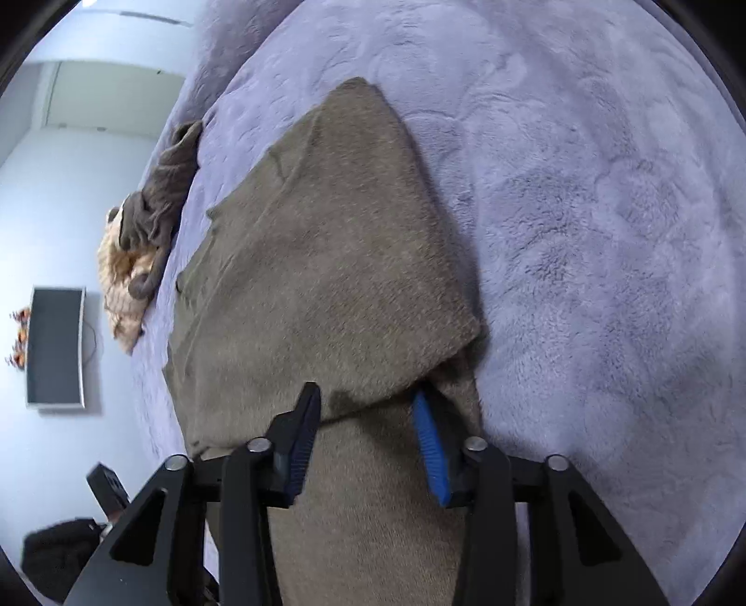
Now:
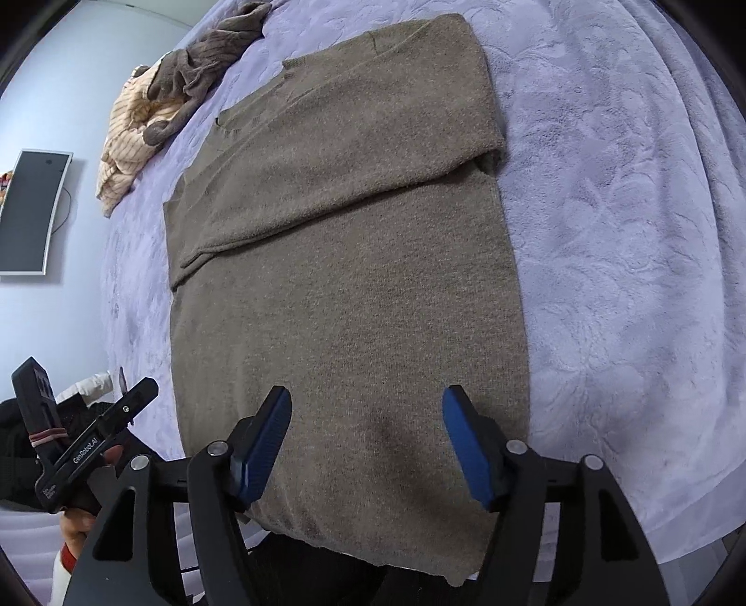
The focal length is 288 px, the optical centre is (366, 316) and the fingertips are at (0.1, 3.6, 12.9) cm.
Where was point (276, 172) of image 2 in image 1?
[228, 374]
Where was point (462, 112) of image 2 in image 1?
[397, 287]
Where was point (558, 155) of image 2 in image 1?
[570, 309]
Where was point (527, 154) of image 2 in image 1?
[516, 332]
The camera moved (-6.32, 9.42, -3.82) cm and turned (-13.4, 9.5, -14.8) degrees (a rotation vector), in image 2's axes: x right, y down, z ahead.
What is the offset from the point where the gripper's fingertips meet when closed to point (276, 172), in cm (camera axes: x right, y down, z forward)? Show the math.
Same point in image 1: (228, 374)
Lens distortion: large, but it has little effect on this depth
With the camera's turn undone = (228, 374) rotated by (13.4, -9.5, 14.8) degrees = (162, 262)
Parallax in x = 162 - 276 = -114 px
Pixels from centre = 162 - 366 = -204 px
Depth = (focal length * move right - pixels from centre * move ahead) / parallax = (288 * (-6.32) - (-204) * (-3.82)) / (-114) = (-1820.16 - 779.28) / (-114) = -2599.44 / (-114) = 22.8 cm
Right of the camera: about -8.1 cm
Down from the camera: about -13.0 cm
From the fingertips = (right, down, depth) - fingertips = (-8.1, -13.0, 22.8) - (0.1, 3.6, 12.9) = (-8.2, -16.6, 9.9) cm
Between the fingers? no
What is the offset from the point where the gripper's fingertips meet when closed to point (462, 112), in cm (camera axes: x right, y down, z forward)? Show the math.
Same point in image 1: (397, 287)
Lens distortion: too large to triangulate
Depth by eye: about 14.8 cm
Right of the camera: about 6.4 cm
Down from the camera: about -13.6 cm
From the fingertips = (right, down, depth) - fingertips = (6.4, -13.6, 14.8) - (0.1, 3.6, 12.9) = (6.3, -17.2, 1.9) cm
Between the fingers? no
